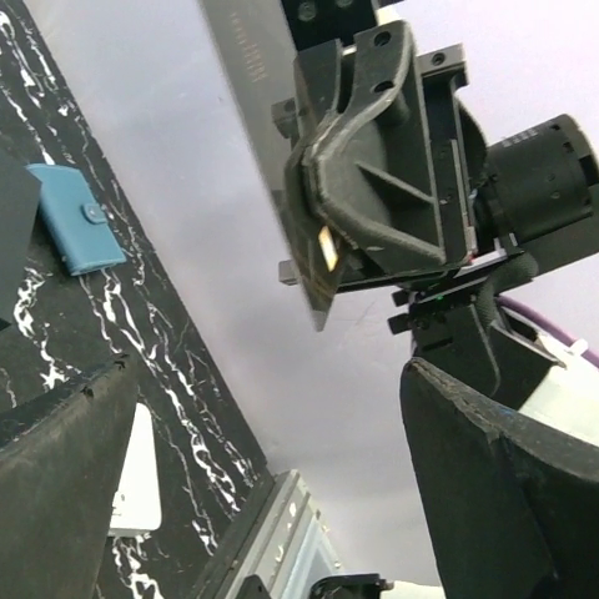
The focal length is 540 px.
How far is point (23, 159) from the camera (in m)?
0.50
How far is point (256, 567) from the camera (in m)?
0.55
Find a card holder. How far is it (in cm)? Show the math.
Position in the image: (69, 206)
Edges: (49, 165), (100, 268)
Size in pixels = √((100 - 49)² + (268 - 165)²) = 115 px
Real size ≈ 10.7 cm
Depth = focal length × real size / size in pixels = 540 × 10.7 / 115 = 50.2 cm
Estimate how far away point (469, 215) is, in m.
0.20
